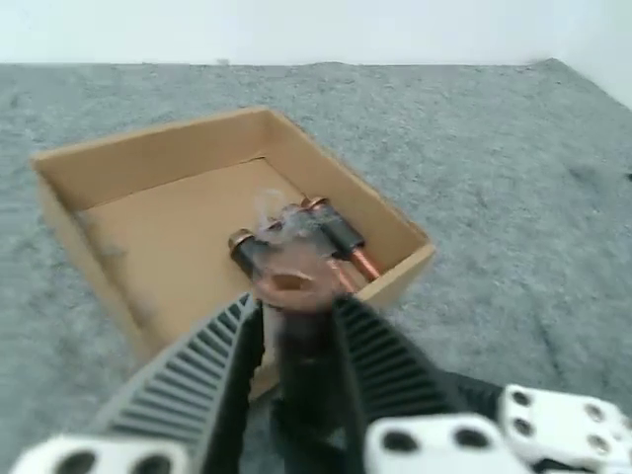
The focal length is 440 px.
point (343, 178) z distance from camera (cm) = 28.1
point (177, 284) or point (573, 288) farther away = point (573, 288)
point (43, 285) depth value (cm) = 21.1
